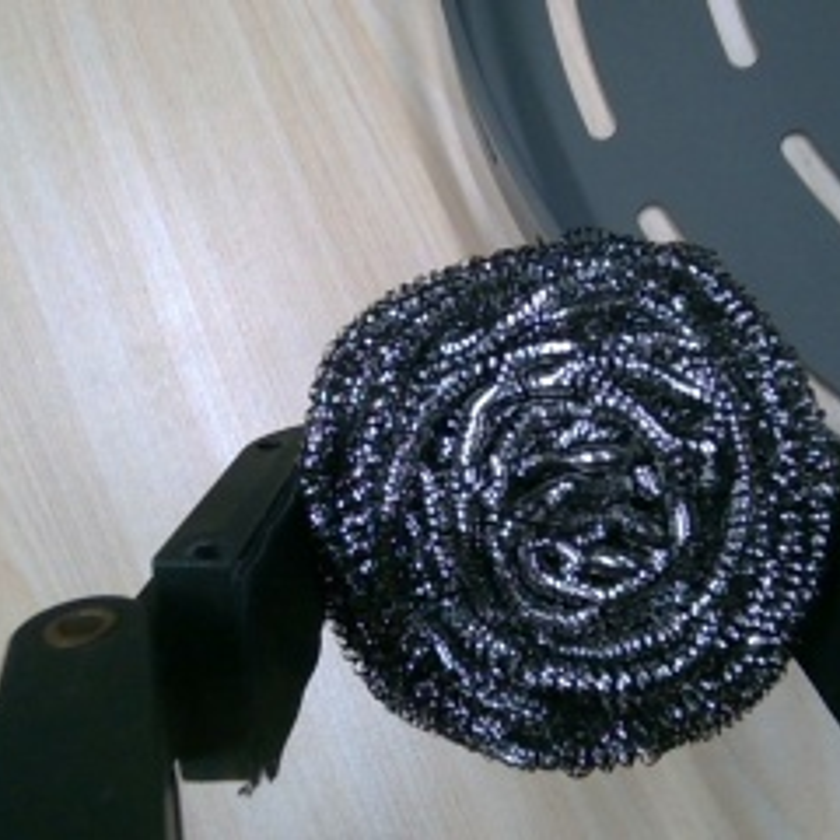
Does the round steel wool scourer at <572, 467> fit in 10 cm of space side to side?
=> yes
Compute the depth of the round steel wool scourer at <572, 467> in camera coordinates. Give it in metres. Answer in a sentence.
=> The range from the camera to the round steel wool scourer at <572, 467> is 0.06 m.
